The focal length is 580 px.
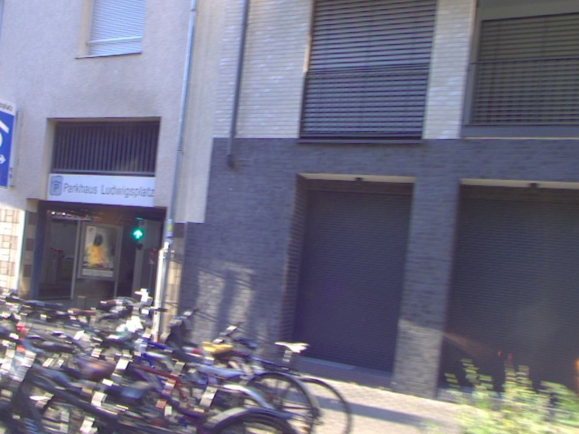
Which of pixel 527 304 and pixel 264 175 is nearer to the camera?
pixel 527 304

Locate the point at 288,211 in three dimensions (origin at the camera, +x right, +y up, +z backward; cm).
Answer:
(-4, 7, -898)

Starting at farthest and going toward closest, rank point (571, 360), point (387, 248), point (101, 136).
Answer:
1. point (101, 136)
2. point (387, 248)
3. point (571, 360)

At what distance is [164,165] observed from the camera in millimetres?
9760

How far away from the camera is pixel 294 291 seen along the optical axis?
9283 mm

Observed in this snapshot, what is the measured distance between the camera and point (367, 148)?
28.5 feet

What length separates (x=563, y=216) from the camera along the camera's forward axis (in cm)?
836

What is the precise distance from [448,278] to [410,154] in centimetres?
171

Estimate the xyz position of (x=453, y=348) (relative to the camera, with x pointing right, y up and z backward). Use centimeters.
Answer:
(229, -182, -859)

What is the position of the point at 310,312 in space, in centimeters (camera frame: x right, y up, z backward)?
(31, -146, -932)

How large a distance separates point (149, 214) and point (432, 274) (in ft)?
18.0

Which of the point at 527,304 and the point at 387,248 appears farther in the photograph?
the point at 387,248

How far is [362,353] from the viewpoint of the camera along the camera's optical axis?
897cm

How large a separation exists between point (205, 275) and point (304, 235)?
5.63 feet

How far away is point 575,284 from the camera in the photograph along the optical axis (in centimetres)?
828

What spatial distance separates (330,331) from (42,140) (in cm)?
642

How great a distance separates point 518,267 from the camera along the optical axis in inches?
333

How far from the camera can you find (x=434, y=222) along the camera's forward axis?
27.1ft

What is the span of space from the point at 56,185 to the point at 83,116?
1.38 meters

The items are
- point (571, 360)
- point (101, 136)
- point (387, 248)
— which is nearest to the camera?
point (571, 360)

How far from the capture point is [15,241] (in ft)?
35.0

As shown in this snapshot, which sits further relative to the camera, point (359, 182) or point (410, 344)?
point (359, 182)

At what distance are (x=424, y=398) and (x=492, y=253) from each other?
215 cm
